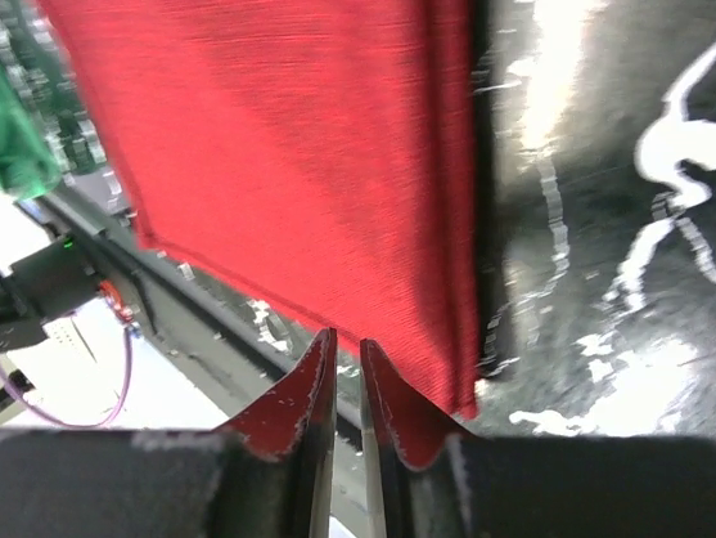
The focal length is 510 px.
Which of the surface at (88,119) and the surface at (513,85) is at the greater distance from the camera?
Answer:
the surface at (88,119)
From where this photo was taken, how far away is the surface at (366,318)?
Answer:
19.8 cm
i need the depth for the surface at (607,178)
Answer:
11.3 cm
